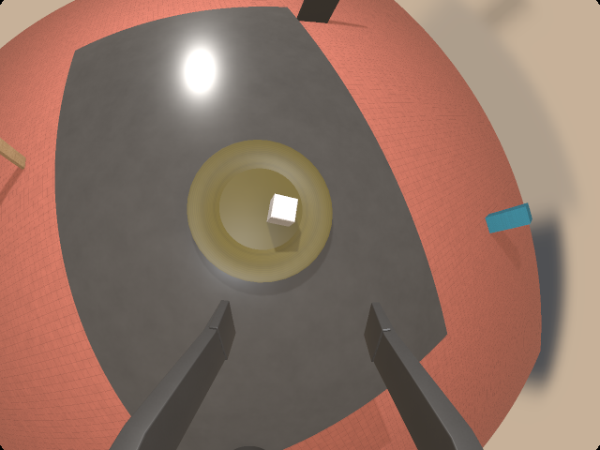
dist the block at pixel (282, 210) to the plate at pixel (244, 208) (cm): 7.3
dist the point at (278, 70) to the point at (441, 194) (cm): 194.3
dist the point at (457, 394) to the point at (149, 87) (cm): 310.8
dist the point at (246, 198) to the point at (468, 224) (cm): 239.0
